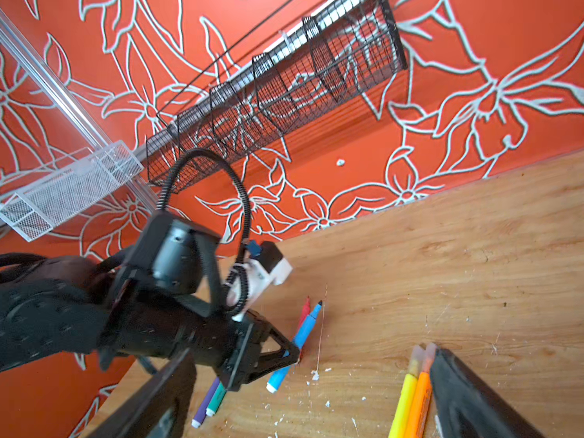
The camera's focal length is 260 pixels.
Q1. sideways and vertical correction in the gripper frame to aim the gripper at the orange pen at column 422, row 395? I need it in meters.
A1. 0.122 m right, 0.210 m down

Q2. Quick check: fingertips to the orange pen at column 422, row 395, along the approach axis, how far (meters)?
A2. approximately 0.110 m

